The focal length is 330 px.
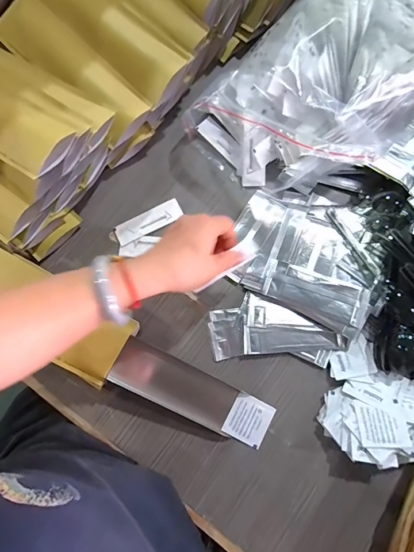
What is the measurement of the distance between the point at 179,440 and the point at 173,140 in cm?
39.9

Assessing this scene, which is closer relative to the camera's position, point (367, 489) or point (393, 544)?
point (393, 544)

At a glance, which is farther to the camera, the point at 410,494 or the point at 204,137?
the point at 204,137

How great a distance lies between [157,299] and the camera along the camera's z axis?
418 millimetres

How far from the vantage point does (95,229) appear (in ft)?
1.44

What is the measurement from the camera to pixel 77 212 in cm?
43.8

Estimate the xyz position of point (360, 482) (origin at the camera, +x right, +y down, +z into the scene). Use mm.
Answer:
(181, 243, 385)

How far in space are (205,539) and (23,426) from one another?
263 millimetres

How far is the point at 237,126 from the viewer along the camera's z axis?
43.1cm

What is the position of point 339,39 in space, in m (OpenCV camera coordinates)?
(0.151, -0.270, 0.373)

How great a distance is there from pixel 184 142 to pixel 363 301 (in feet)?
1.05

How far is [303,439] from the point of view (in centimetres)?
39.0

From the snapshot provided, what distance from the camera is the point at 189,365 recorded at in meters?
0.41

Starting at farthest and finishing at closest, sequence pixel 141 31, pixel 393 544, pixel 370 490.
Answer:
pixel 141 31 > pixel 370 490 > pixel 393 544

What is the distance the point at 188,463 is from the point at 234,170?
1.240 feet

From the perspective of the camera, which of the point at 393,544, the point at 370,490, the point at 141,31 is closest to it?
the point at 393,544

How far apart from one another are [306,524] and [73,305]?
36.0 centimetres

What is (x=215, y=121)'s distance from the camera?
460 mm

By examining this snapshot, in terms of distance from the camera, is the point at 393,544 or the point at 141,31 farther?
the point at 141,31

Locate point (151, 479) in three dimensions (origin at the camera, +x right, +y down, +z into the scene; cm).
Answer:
(-5.7, 20.9, 33.6)

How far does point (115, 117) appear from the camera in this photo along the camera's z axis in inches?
15.45

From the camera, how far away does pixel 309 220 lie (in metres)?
0.43

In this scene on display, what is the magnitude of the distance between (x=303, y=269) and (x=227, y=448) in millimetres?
234
